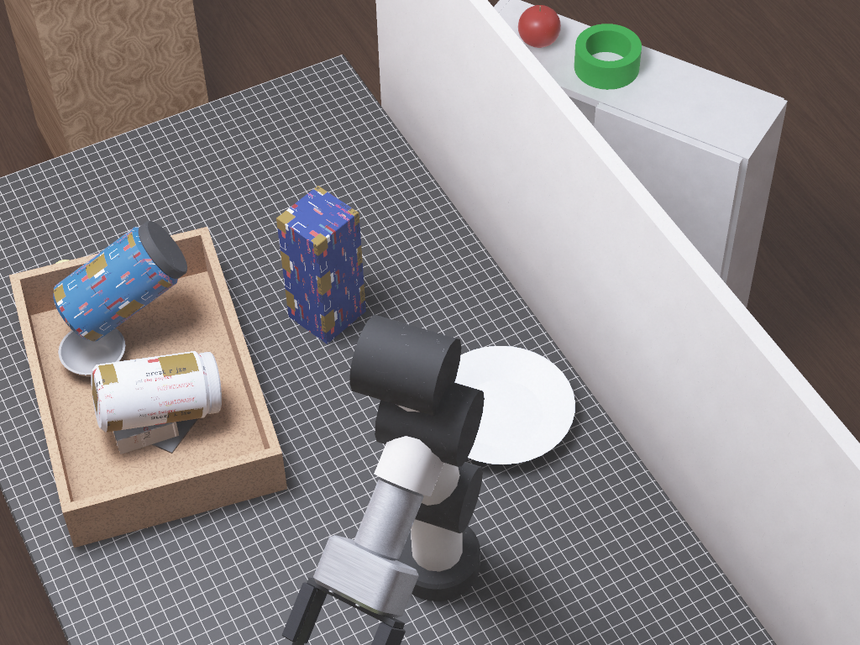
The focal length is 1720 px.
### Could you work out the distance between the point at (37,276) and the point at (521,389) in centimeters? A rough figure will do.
63 centimetres

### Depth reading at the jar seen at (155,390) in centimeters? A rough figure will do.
205 centimetres

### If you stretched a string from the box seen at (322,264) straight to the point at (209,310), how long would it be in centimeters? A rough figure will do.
23 centimetres

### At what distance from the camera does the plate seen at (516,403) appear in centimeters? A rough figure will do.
214 centimetres

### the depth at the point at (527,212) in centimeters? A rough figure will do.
231 centimetres

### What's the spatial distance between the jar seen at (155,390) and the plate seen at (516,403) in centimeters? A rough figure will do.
45 centimetres

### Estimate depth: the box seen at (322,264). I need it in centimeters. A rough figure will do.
210 centimetres

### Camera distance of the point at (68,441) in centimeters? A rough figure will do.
212 centimetres

